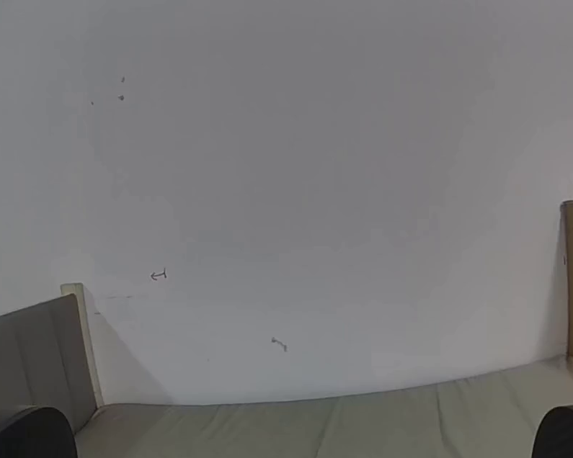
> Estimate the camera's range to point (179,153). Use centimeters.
114.9
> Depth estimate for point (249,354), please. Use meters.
1.150
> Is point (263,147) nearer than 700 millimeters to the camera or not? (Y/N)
N
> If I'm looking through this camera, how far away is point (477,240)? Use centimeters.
111.4
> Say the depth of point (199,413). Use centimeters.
106.5
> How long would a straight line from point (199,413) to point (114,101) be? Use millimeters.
960
